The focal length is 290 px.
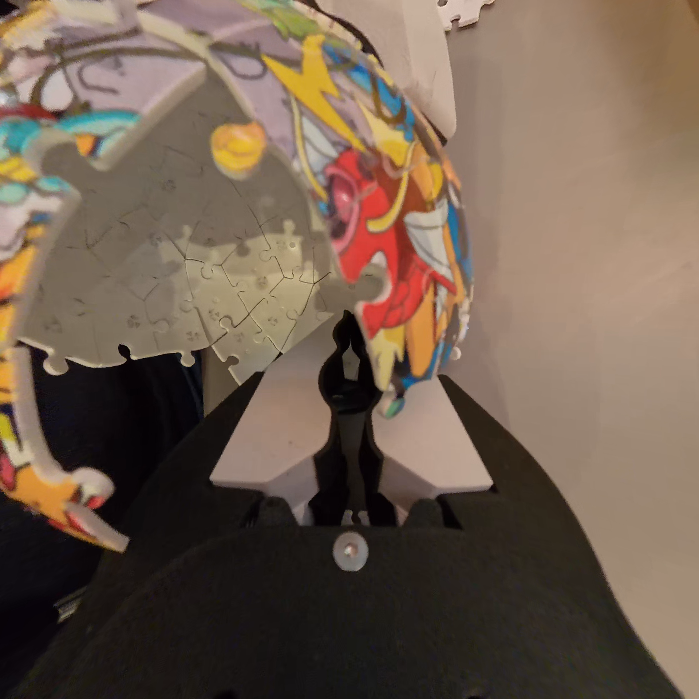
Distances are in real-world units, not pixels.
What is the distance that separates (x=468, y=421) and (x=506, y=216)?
4.34 inches

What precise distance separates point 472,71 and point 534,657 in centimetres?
22.1

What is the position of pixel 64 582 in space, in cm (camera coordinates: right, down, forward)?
(-13.9, 11.4, 14.3)

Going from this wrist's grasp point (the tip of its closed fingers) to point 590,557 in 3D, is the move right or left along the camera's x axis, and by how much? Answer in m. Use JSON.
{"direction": "right", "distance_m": 0.043}

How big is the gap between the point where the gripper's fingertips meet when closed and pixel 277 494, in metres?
0.101

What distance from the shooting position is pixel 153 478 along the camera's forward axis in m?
0.064

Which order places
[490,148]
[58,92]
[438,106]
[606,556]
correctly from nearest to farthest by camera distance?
[58,92], [438,106], [606,556], [490,148]

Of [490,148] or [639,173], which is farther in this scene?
[490,148]

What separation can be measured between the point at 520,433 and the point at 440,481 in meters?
0.083

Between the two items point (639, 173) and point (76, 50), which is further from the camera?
point (639, 173)

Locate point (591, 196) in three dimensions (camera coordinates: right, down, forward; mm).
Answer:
(105, -66, 127)

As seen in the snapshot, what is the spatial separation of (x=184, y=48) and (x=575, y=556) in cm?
9.6

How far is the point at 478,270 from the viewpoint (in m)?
0.141

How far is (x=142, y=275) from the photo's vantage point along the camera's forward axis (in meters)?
0.107

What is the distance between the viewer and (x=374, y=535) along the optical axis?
5.2 centimetres

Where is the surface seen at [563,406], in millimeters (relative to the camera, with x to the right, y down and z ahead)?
(89, 24, 123)

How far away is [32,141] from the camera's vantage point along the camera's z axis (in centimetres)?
3.2

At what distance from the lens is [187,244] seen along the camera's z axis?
0.116 m

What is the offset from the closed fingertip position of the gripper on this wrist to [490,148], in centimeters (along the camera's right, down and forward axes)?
(6.9, -8.4, -0.8)

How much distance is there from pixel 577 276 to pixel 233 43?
144 millimetres

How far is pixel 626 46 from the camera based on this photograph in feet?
0.423

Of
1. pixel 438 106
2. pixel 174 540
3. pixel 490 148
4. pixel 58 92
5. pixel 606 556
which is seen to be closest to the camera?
pixel 58 92

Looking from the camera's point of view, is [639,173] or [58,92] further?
[639,173]

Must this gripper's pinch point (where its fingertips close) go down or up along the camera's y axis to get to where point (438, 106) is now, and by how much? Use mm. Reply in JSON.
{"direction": "up", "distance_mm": 51}

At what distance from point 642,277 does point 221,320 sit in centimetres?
17.8

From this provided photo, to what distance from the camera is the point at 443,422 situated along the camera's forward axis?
3.11 inches

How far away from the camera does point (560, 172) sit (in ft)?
0.435
